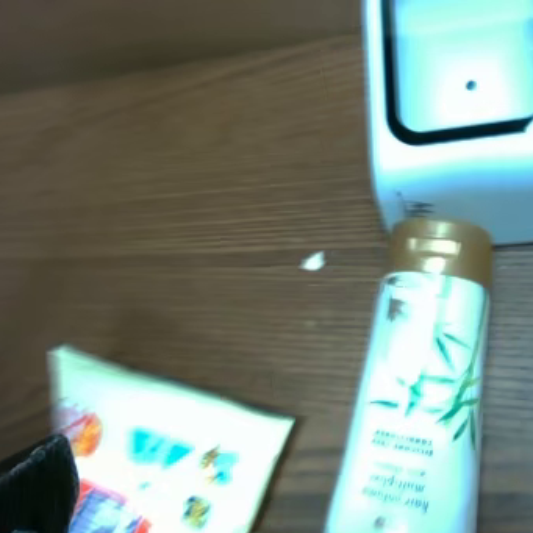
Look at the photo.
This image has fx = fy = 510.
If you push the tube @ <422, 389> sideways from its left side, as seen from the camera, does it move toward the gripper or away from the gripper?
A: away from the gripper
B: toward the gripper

A

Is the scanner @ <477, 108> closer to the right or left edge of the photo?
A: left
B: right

B

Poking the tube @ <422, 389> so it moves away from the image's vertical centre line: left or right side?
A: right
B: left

B

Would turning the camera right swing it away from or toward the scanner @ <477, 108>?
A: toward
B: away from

A

